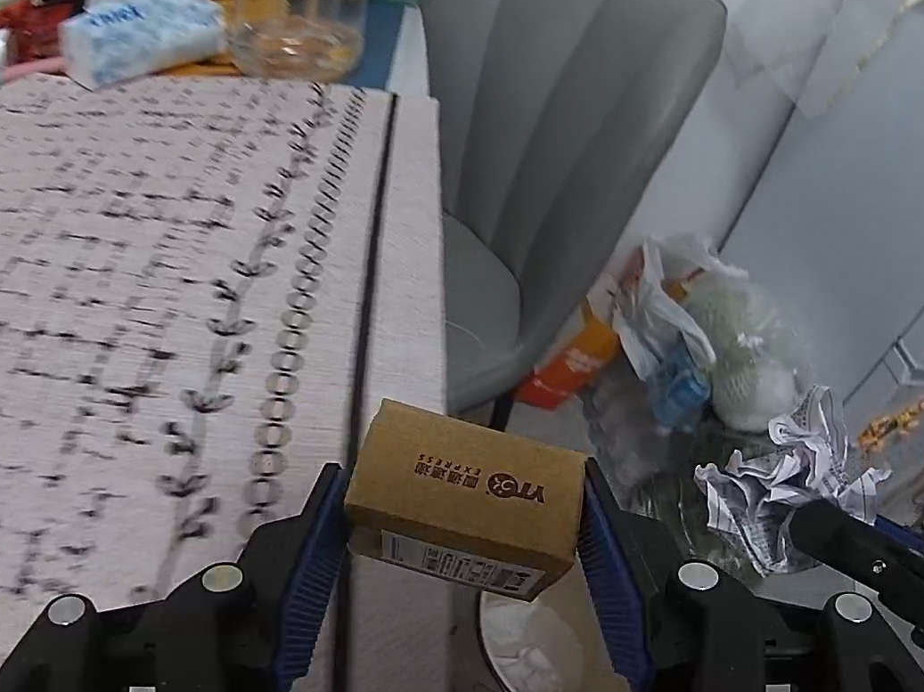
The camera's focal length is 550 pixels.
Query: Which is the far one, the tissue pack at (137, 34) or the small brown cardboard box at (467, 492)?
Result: the tissue pack
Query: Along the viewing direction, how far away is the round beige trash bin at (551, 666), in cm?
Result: 61.1 centimetres
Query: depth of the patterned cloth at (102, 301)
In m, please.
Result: 0.208 metres
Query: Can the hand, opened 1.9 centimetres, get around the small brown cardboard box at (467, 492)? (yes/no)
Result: no
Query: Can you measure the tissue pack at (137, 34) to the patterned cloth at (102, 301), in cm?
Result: 29.2 centimetres
